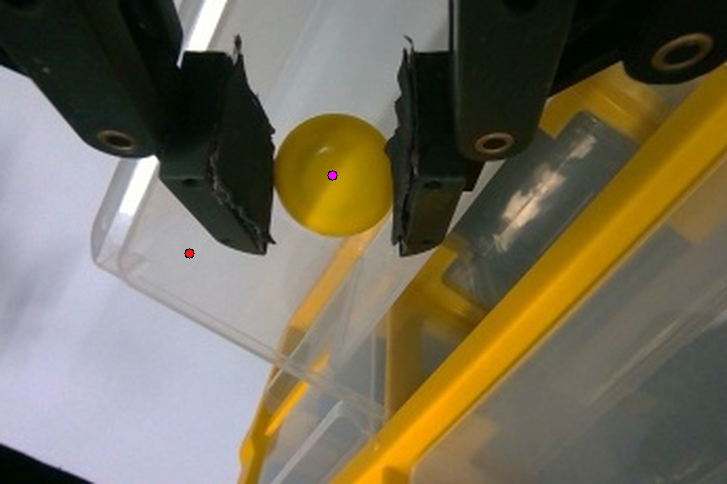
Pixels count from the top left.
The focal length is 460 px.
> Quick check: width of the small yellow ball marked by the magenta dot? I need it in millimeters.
24 mm
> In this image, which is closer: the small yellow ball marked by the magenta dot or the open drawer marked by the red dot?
the small yellow ball
